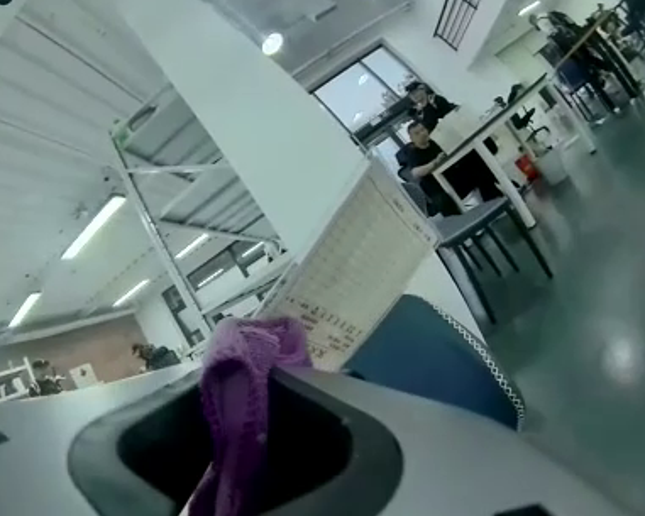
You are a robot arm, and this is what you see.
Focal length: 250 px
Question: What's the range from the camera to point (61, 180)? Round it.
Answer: 1.5 meters

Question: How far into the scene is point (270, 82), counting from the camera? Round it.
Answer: 0.5 meters

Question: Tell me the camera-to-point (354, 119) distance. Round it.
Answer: 5.4 meters

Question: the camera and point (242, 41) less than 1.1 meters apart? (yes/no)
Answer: Yes

